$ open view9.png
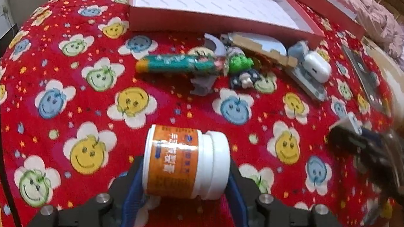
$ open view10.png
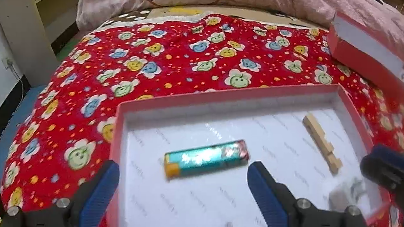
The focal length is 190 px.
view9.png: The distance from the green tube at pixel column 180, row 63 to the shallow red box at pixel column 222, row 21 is 8.4 centimetres.
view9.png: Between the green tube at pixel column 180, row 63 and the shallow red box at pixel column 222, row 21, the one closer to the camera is the green tube.
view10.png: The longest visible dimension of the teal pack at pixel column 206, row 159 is 7.9 centimetres.
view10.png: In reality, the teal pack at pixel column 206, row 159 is 2.4 centimetres wide.
